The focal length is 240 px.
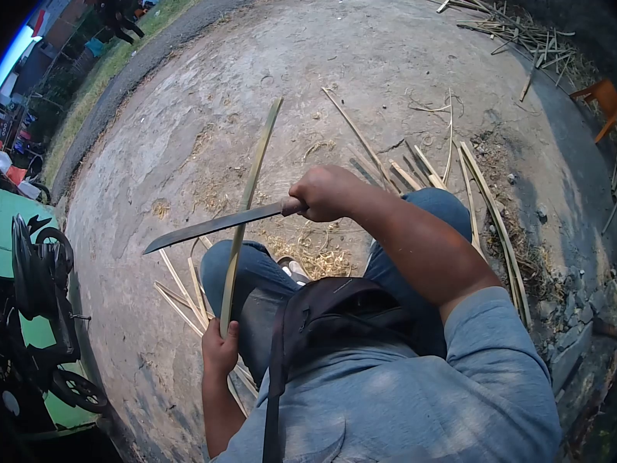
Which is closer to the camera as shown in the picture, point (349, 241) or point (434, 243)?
point (434, 243)

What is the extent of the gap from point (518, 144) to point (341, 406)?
1.139 meters

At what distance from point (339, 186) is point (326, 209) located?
0.040m

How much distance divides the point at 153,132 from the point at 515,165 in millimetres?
1915

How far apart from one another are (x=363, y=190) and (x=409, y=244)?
100mm

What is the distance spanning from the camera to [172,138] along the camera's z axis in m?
1.079

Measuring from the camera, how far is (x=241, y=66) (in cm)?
112.1

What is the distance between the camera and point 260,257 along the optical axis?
47.8 centimetres

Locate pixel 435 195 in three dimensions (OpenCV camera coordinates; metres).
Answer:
(0.214, -0.063, 0.358)

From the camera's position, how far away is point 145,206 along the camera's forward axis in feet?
3.298

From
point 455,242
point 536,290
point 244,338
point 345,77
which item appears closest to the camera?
point 455,242

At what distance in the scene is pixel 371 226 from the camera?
32.0cm

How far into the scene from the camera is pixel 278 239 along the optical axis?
832 mm

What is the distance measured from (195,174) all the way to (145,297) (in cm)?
62.0

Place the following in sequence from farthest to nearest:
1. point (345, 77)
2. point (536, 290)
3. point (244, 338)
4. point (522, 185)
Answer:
point (345, 77)
point (522, 185)
point (536, 290)
point (244, 338)

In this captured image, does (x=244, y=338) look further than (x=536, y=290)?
No

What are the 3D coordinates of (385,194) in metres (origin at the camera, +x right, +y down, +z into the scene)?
(0.108, -0.053, 0.320)

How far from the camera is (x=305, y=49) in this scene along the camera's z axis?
104.1cm

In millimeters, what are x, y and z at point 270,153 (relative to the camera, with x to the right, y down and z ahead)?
(-154, -312, 910)

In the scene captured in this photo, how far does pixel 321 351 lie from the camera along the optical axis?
301mm

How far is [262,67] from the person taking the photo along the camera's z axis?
1.078m

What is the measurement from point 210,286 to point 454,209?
467mm
